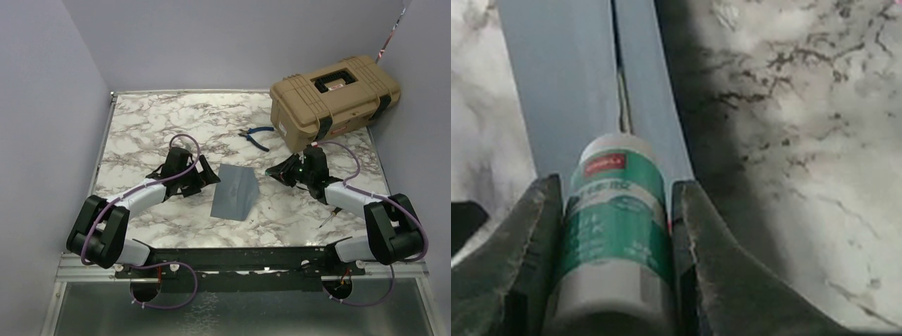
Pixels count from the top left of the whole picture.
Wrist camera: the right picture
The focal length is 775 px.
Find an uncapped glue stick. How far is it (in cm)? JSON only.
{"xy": [609, 277], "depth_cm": 10.5}
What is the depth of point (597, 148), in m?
0.159
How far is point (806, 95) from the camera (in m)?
0.198
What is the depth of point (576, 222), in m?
0.126
